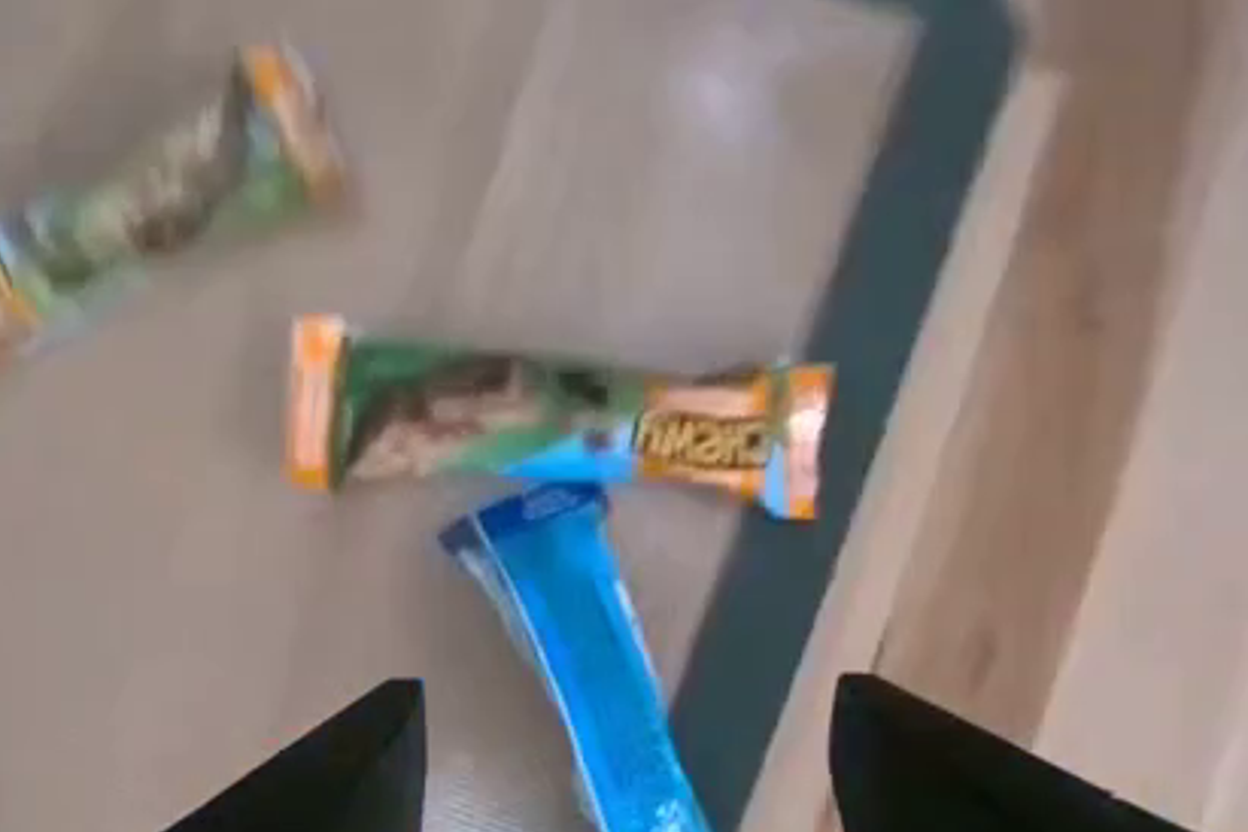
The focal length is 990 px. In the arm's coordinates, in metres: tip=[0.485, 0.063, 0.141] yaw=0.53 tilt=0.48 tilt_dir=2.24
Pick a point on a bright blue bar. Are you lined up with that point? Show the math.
Bright blue bar: at (611, 745)
Where the gripper would land: (621, 687)
Gap right in the image ≈ -0.003 m
Gap up in the image ≈ -0.012 m
Image right, in the arm's axes = (cos(yaw), sin(yaw)) = (cos(0.53), sin(0.53)) = (0.863, 0.506)
Image up, in the arm's axes = (-sin(yaw), cos(yaw)) = (-0.506, 0.863)
Move = gap right × image right + gap up × image up = -0.003 × (0.863, 0.506) + (-0.012) × (-0.506, 0.863) = (0.003, -0.012) m
Target = tip + move = (0.485, 0.063) + (0.003, -0.012) = (0.488, 0.051) m
Length of the move = √(0.003² + (-0.012)²) = 0.012 m
Lined up (within 0.02 m)? 0.012 < 0.02, so yes
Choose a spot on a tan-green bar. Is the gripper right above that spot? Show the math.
Tan-green bar: at (554, 420)
Where the gripper would land: (621, 687)
Gap right in the image ≈ -0.016 m
Gap up in the image ≈ 0.064 m
Image right, in the arm's axes = (cos(yaw), sin(yaw)) = (cos(0.53), sin(0.53)) = (0.863, 0.506)
Image up, in the arm's axes = (-sin(yaw), cos(yaw)) = (-0.506, 0.863)
Move = gap right × image right + gap up × image up = -0.016 × (0.863, 0.506) + 0.064 × (-0.506, 0.863) = (-0.046, 0.047) m
Target = tip + move = (0.485, 0.063) + (-0.046, 0.047) = (0.439, 0.110) m
Length of the move = √((-0.046)² + 0.047²) = 0.066 m
Lined up (within 0.02 m)? 0.066 ≥ 0.02, so no
